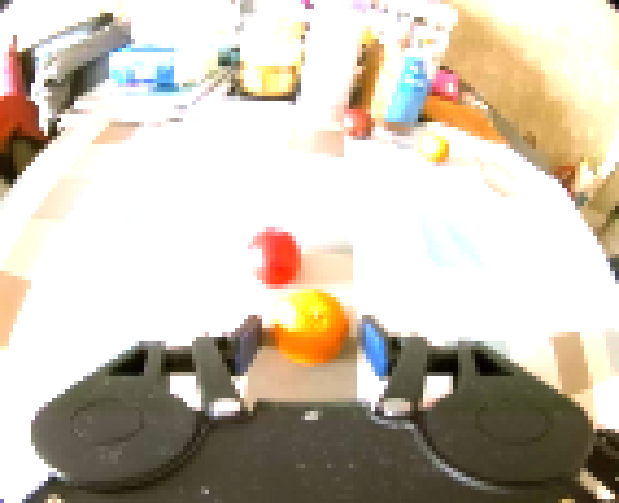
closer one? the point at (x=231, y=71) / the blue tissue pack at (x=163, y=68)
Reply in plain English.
Of the point at (x=231, y=71) and the blue tissue pack at (x=163, y=68), the camera is closer to the blue tissue pack at (x=163, y=68).
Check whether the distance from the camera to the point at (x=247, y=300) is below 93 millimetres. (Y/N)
N
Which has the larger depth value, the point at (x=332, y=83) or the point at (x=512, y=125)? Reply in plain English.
Given the point at (x=332, y=83) and the point at (x=512, y=125), the farther one from the lens is the point at (x=512, y=125).
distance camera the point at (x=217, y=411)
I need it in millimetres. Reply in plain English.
The estimated depth of the point at (x=217, y=411) from the camera is 56 millimetres.
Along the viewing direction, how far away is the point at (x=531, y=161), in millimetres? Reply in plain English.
The distance between the camera and the point at (x=531, y=161) comes out to 435 millimetres.
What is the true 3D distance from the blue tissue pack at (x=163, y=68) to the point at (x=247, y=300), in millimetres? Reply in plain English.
From the blue tissue pack at (x=163, y=68) to the point at (x=247, y=300) it is 370 millimetres.
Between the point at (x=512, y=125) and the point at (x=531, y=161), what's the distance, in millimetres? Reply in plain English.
The real-world distance between the point at (x=512, y=125) and the point at (x=531, y=161) is approximately 1360 millimetres.
